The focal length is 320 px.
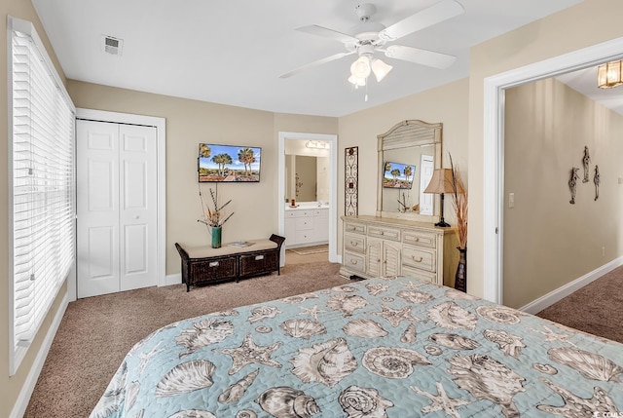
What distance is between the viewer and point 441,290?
186cm

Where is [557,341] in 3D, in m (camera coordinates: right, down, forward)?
(0.96, 0.52, 1.24)

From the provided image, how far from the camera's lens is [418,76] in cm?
336

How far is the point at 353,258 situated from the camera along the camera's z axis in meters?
4.33

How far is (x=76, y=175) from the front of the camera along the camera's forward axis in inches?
139

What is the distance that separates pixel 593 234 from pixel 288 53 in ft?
14.6

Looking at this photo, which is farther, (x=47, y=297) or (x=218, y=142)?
(x=218, y=142)

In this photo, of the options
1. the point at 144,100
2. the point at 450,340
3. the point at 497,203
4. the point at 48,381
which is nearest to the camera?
the point at 450,340

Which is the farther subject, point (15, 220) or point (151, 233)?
point (151, 233)

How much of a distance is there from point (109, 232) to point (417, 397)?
3.90m

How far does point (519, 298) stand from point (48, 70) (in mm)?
4242

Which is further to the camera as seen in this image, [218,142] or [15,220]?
[218,142]

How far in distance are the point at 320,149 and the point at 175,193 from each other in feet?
13.2

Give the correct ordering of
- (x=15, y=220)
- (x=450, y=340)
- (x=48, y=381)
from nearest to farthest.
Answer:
(x=450, y=340) → (x=15, y=220) → (x=48, y=381)

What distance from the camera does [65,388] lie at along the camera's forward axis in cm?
202

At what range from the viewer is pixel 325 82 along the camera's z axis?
3.54 meters

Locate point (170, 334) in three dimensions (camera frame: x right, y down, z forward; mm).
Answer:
(-578, 516, 1307)

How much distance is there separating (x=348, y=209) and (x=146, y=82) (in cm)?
324

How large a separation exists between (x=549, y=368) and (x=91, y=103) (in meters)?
4.48

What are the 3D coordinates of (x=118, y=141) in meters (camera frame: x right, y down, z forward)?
(-2.27, -0.79, 3.74)

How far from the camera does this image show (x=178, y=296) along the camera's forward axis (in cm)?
369

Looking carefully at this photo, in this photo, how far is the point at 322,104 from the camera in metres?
4.50

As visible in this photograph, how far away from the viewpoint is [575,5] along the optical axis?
6.79ft
